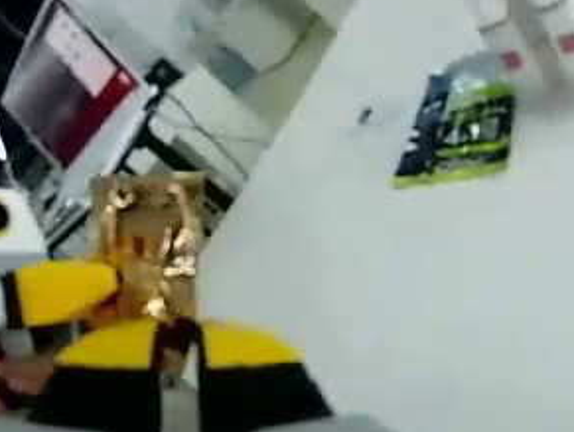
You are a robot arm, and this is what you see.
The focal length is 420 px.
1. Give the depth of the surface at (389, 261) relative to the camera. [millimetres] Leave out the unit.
313
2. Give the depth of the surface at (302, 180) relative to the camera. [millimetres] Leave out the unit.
498
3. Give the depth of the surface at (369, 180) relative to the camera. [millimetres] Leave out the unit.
397
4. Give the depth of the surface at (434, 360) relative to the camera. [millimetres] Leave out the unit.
230
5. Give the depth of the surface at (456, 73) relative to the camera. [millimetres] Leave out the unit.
374
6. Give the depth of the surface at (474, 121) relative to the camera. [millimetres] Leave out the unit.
319
